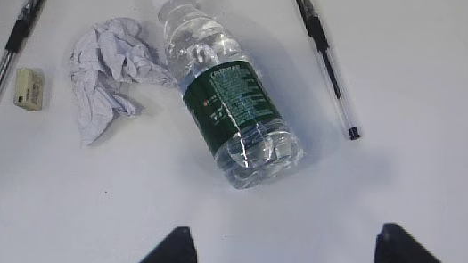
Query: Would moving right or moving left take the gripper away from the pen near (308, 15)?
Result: left
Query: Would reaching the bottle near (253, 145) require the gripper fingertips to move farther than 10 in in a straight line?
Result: no
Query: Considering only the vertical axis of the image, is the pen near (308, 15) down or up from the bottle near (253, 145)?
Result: up
